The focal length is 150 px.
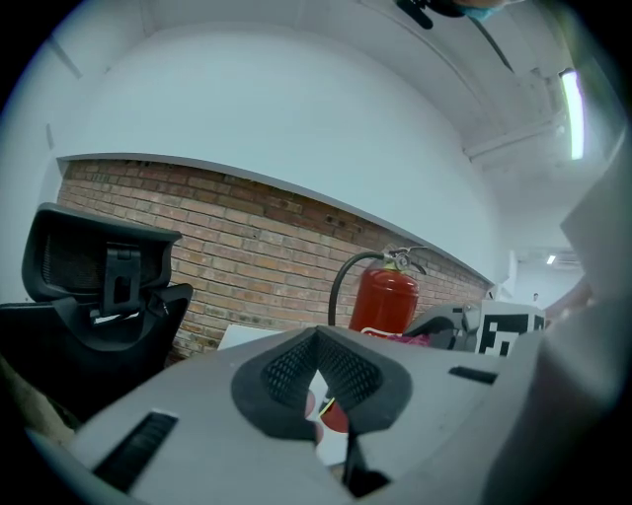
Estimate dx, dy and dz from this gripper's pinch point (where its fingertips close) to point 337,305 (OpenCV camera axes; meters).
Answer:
(0.117, 0.234, 0.695)

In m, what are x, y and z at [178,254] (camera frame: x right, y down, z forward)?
(-0.648, 0.004, 0.562)

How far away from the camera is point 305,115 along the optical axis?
1.861ft

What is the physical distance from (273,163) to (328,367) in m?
0.67

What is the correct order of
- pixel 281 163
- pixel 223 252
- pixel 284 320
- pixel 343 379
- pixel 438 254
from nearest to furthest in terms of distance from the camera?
pixel 343 379
pixel 281 163
pixel 223 252
pixel 284 320
pixel 438 254

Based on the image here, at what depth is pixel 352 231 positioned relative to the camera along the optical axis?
0.82m

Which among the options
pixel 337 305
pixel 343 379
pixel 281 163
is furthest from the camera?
pixel 337 305

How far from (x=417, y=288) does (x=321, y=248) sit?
54.8 centimetres

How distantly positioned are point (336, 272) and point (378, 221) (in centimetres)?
36.3

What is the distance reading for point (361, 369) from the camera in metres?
0.06

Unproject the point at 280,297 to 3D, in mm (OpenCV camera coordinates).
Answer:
(-168, 215, 713)

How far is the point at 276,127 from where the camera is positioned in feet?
1.75

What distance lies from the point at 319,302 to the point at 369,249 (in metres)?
0.43

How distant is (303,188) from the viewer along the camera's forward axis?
60.3 cm

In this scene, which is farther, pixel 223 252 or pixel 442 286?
pixel 442 286

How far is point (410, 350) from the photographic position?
0.210 ft

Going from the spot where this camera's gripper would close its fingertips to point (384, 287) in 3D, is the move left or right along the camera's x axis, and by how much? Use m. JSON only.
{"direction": "right", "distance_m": 0.121}

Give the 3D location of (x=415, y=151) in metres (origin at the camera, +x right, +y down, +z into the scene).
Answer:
(0.699, -0.719, 0.800)

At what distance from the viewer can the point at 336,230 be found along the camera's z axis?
79.3 cm

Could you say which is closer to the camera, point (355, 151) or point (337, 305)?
point (355, 151)

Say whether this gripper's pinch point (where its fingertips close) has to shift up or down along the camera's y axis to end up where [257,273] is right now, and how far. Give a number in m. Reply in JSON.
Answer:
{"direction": "down", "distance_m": 0.040}

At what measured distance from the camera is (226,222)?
631 mm

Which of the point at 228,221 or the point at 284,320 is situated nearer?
the point at 228,221

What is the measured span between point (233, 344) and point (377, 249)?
89.7 cm

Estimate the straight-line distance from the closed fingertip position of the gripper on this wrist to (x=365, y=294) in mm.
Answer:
199

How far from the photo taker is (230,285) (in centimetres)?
64.2

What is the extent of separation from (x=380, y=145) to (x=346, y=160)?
29.4cm
